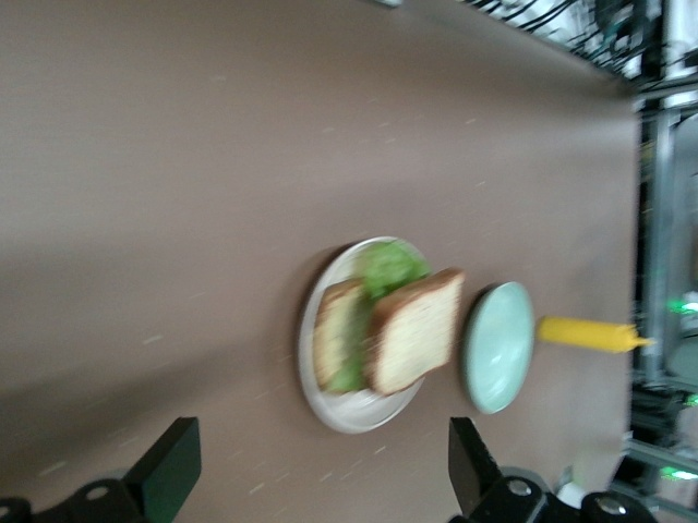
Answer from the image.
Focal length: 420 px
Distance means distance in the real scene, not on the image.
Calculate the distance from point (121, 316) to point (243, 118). 175mm
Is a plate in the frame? yes
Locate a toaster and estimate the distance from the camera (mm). no toaster in view
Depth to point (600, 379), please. 1151mm
